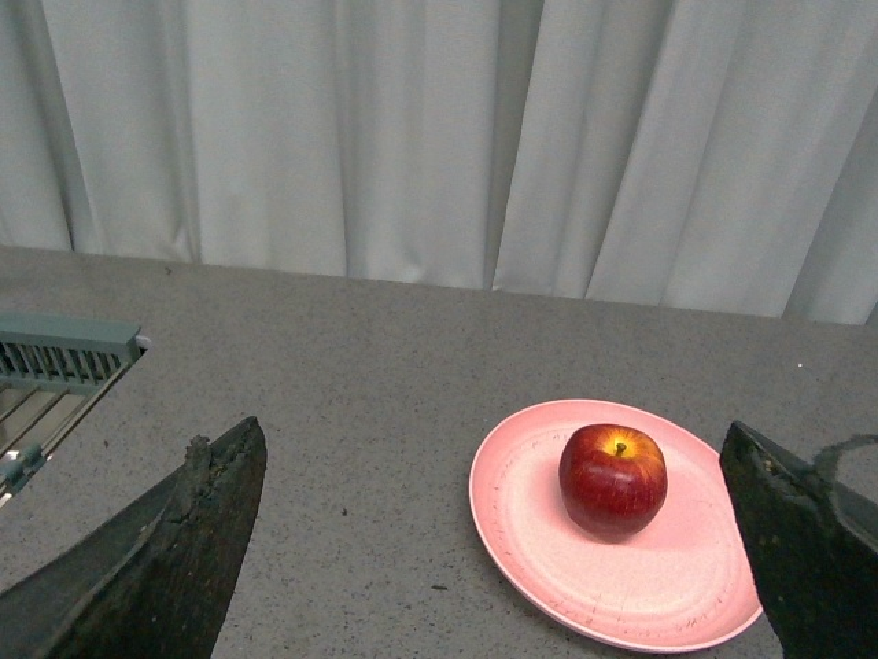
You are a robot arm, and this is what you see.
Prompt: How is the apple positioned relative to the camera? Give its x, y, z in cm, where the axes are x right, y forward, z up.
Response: [12.1, 37.8, -9.7]

